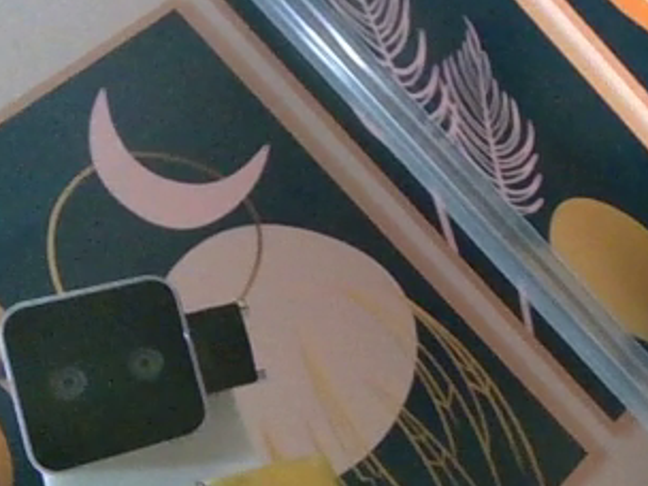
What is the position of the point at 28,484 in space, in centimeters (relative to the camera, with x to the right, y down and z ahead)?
(-24.5, 20.3, 73.1)

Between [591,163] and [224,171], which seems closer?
[591,163]

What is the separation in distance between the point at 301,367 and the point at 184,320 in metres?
0.588

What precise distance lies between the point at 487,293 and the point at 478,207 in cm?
8.7

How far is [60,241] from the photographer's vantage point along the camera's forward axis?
0.794 m

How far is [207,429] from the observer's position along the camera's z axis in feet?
0.700

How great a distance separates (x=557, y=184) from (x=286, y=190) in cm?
26.3

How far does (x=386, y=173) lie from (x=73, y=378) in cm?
67.9

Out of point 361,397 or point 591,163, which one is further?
point 361,397

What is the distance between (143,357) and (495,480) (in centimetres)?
65.3

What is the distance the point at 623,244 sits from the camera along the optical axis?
73.9 cm

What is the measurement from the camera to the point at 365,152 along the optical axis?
870 millimetres

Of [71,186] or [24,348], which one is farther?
[71,186]

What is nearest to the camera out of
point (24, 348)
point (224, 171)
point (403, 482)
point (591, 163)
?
point (24, 348)

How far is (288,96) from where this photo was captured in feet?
2.859

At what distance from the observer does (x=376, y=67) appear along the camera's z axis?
865mm

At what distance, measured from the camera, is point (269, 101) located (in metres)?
0.867

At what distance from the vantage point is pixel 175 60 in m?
0.861

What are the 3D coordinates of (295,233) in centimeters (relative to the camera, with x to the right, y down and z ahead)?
(-2.6, -0.8, 83.5)

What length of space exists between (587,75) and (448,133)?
0.227 metres

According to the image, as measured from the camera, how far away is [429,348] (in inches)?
32.50

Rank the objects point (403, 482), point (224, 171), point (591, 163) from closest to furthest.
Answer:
point (591, 163), point (403, 482), point (224, 171)

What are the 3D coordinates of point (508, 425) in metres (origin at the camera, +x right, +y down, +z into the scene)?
(0.184, 0.182, 0.816)
